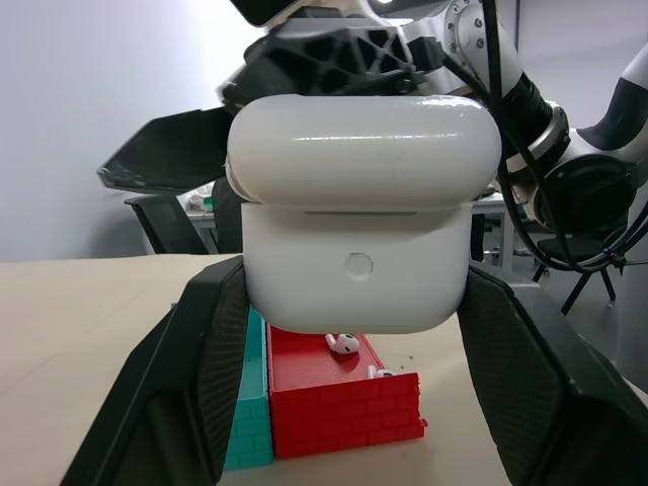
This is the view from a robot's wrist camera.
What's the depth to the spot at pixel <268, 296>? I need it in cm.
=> Its depth is about 8.8 centimeters.
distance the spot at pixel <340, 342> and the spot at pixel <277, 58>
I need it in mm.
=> Roughly 240 millimeters in a straight line.
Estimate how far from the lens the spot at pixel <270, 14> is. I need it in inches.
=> Close to 6.3 inches.
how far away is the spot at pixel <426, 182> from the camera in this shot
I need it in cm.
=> 7.3 centimeters or so.
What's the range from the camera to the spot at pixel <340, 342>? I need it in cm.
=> Depth: 31.3 centimeters.
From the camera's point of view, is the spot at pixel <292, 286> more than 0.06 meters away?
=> yep
